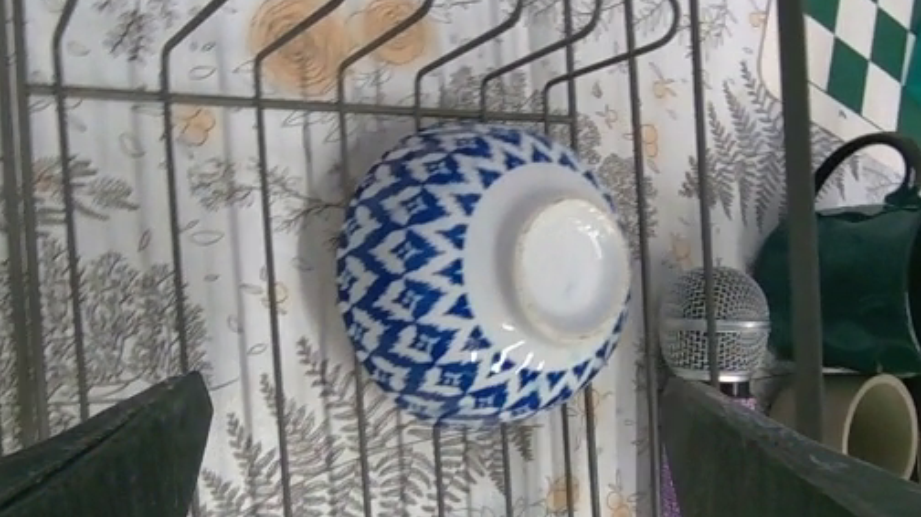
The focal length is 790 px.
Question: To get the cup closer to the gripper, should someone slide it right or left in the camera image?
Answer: left

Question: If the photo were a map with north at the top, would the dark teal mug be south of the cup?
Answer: no

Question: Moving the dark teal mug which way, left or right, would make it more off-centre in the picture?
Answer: right

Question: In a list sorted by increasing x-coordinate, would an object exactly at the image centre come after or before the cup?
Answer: before

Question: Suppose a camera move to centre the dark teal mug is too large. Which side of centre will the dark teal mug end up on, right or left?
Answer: left

